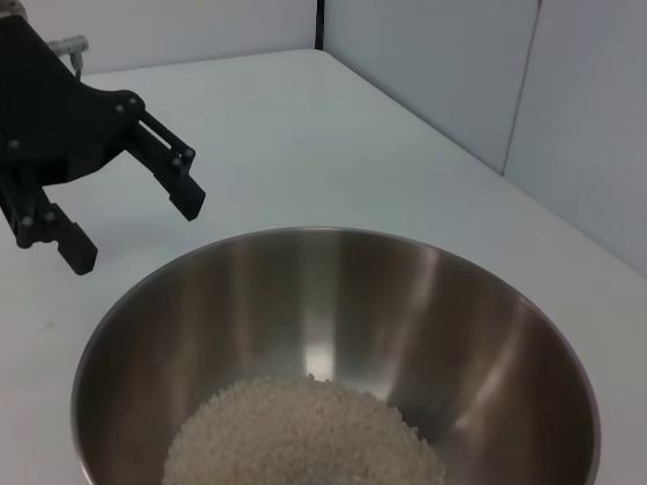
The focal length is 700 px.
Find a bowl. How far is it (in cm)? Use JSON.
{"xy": [386, 316], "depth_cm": 39.2}
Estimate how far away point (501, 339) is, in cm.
35.1
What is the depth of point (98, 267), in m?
0.508
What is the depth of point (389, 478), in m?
0.359
